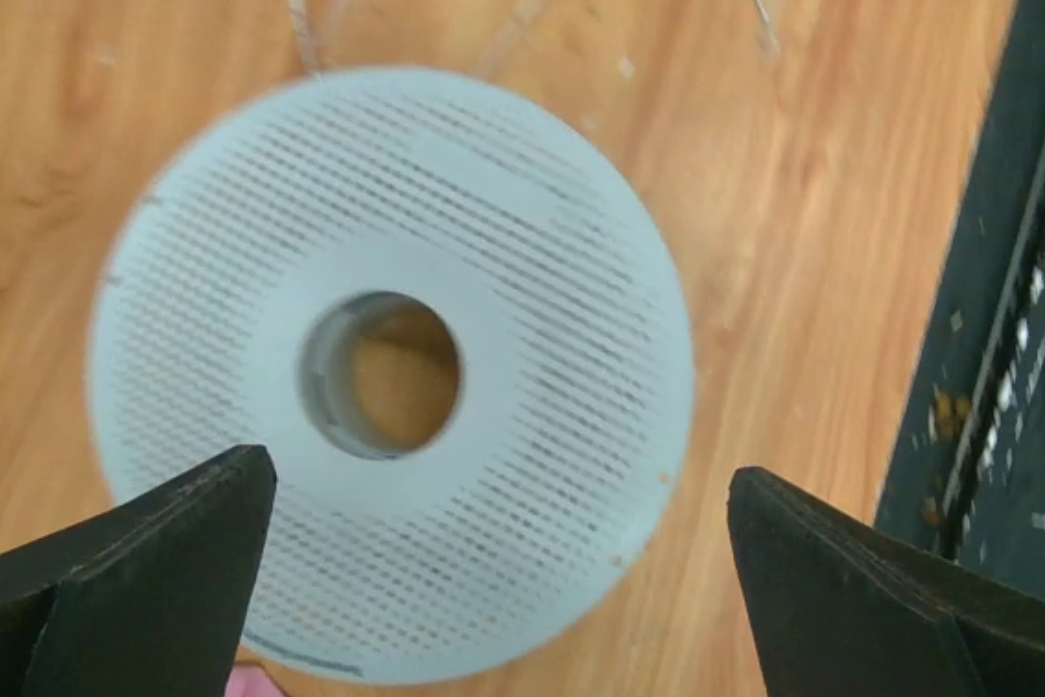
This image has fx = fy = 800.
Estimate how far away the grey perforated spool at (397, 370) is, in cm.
26.1
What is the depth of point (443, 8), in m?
0.32
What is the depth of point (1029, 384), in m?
0.30
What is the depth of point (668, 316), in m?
0.25
